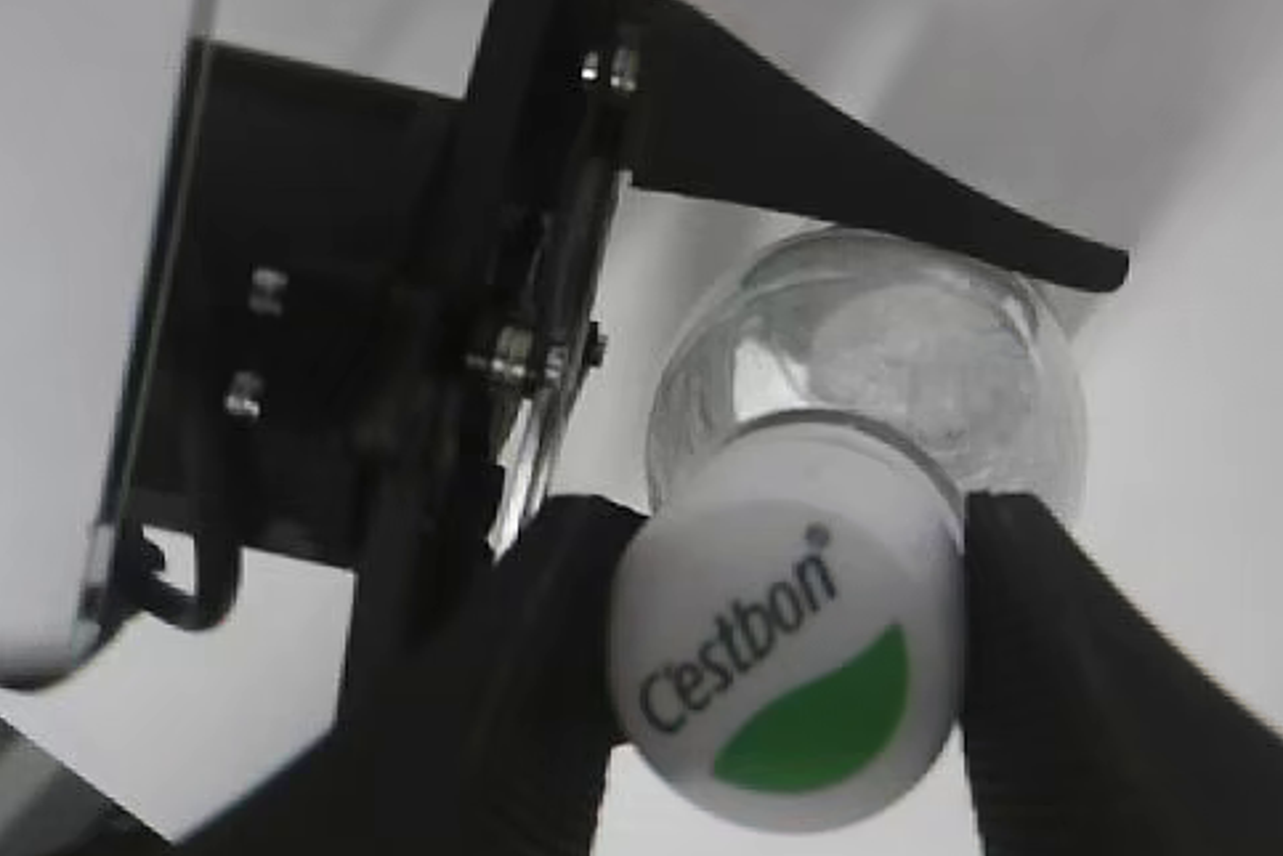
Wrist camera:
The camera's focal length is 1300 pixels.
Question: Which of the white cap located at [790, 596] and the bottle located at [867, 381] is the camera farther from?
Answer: bottle

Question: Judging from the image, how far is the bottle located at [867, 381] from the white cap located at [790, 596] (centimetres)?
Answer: 6.1

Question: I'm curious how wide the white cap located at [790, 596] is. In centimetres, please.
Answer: 2.9

